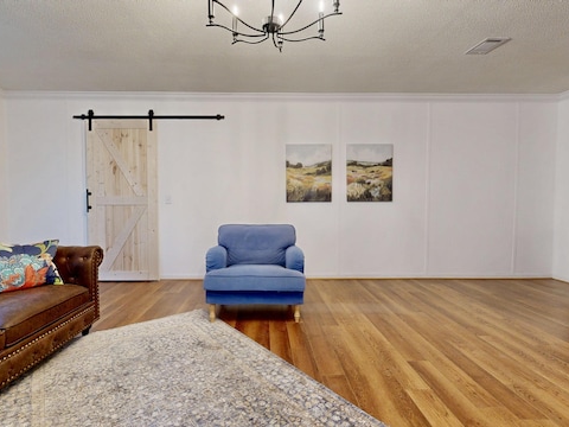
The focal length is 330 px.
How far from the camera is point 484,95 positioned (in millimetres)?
4972

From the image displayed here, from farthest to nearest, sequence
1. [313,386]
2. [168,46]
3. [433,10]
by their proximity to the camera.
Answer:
[168,46] > [433,10] > [313,386]

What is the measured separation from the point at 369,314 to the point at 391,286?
1.32 metres

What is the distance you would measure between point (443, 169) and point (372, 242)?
1.54 metres

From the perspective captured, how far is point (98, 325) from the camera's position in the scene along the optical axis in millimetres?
2981

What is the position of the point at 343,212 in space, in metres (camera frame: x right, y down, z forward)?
(0.88, -0.01, 4.98)

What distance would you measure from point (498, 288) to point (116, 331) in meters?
4.65

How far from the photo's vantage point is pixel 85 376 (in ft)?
6.79

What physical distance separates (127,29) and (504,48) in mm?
3705

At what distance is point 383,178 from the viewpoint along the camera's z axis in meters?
4.99

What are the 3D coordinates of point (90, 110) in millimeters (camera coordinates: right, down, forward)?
(-2823, -1490, 4583)

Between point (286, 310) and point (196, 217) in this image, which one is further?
point (196, 217)

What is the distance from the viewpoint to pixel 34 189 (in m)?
4.64

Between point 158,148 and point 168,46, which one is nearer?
point 168,46

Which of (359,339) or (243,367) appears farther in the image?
(359,339)

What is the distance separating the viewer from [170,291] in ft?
13.7

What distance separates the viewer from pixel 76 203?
4693 millimetres

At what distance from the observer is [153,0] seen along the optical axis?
248cm

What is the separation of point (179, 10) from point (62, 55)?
1710mm

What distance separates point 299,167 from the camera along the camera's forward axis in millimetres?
4913

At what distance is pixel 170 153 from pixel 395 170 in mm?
3398

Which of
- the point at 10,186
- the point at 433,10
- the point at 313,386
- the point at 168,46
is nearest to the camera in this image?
the point at 313,386

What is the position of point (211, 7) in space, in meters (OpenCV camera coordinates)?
(-0.55, -1.54, 2.41)
